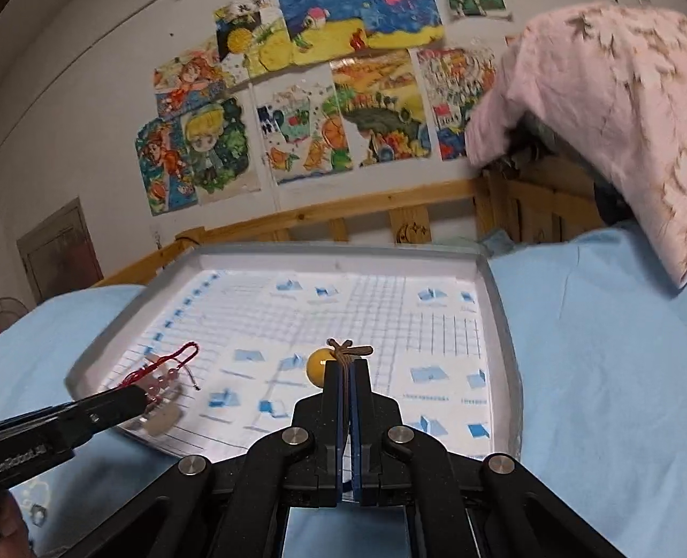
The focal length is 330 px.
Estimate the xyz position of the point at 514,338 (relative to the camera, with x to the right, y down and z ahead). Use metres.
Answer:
(0.130, 0.045, 0.223)

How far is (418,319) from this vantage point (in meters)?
0.284

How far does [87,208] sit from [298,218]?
43.26 inches

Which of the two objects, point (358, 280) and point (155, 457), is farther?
point (358, 280)

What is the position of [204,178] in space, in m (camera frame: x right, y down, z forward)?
(-0.503, -0.366, 1.086)

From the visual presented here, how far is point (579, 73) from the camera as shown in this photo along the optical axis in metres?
0.278

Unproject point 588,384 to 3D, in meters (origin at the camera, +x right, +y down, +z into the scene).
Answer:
(0.156, 0.066, 0.158)

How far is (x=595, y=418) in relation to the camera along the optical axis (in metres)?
0.136

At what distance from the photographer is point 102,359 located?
0.838ft

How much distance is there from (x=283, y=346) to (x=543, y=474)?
8.63 inches

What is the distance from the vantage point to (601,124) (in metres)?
0.265

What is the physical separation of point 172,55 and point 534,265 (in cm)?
134.3

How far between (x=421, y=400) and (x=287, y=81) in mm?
1051

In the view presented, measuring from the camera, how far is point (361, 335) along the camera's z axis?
0.904ft

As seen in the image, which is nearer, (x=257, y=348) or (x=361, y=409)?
(x=361, y=409)

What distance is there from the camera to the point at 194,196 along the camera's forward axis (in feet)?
3.660

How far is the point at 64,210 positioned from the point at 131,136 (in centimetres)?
65.0

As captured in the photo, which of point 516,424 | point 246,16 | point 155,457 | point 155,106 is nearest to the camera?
point 516,424

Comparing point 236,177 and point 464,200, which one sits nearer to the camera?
point 464,200

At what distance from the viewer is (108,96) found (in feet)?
3.256

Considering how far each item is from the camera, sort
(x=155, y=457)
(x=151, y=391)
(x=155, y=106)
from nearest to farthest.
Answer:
1. (x=155, y=457)
2. (x=151, y=391)
3. (x=155, y=106)

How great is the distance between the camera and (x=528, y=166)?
68.2 centimetres

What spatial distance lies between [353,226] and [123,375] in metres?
0.874
